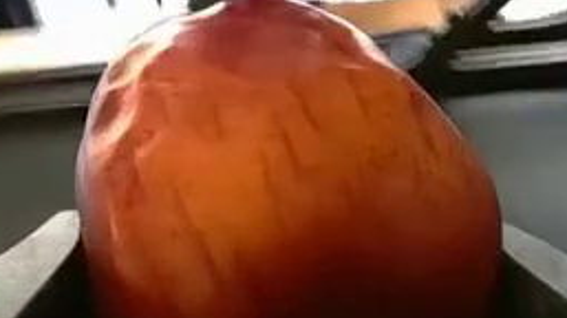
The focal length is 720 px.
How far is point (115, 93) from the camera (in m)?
0.10
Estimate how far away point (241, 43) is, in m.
0.10
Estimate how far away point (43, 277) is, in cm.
8.0
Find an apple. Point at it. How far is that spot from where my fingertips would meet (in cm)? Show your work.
Where the fingertips would meet: pixel (286, 246), depth ≈ 11.0 cm
Apple: pixel (290, 199), depth ≈ 8.0 cm
Forward = object depth - fingertip depth = 8.0 - 11.0 = -3.0 cm
Right of the fingertips ≈ -0.2 cm
Down from the fingertips ≈ -1.0 cm
Distance = √(forward² + right² + down²) = √((-3.0)² + (-0.2)² + (-1.0)²) = 3.2 cm
